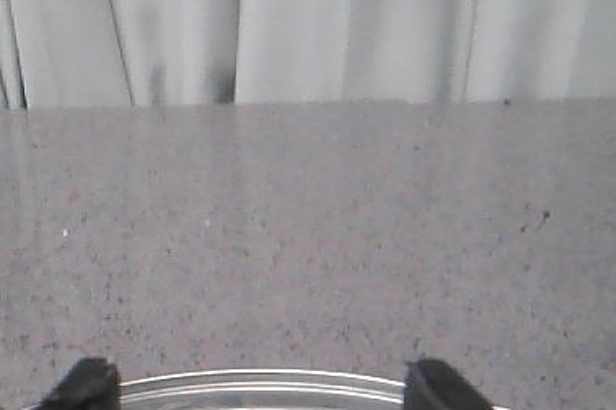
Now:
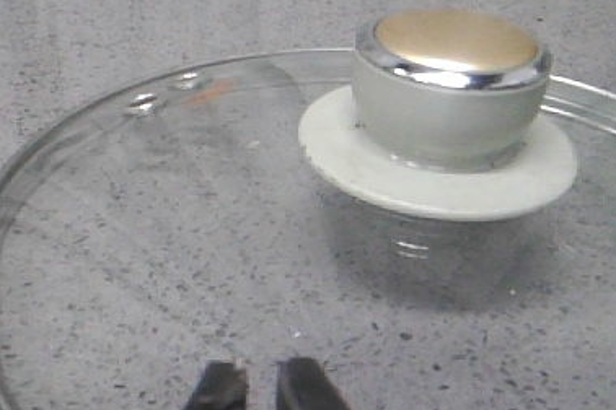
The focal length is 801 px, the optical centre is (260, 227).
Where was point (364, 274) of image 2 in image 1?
out of view
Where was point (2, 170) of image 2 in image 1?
out of view
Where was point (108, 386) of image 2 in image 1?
out of view
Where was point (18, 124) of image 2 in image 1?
out of view
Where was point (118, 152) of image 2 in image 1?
out of view
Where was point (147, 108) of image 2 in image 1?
out of view
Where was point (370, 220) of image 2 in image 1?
out of view
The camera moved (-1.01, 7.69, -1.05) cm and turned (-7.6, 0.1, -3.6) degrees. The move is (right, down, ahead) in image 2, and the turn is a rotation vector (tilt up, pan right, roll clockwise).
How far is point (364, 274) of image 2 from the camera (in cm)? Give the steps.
Same point in image 1: out of view, so can't triangulate
Depth ≈ 21.8 cm
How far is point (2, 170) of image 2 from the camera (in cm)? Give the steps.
Same point in image 1: out of view, so can't triangulate
Depth ≈ 25.0 cm
